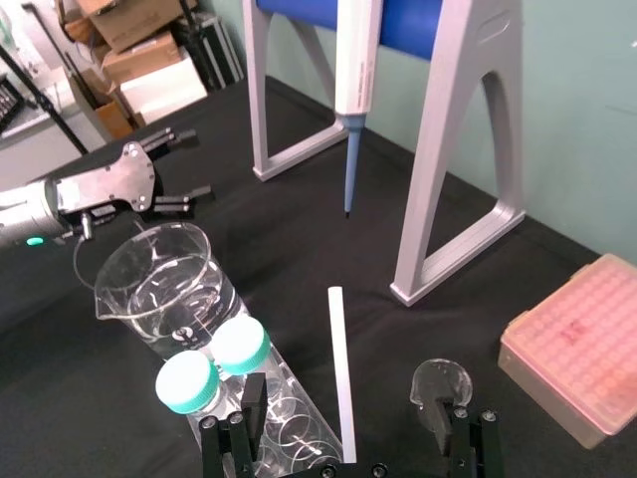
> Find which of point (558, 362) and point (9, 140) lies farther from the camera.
point (9, 140)
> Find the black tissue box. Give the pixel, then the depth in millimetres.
black tissue box not found
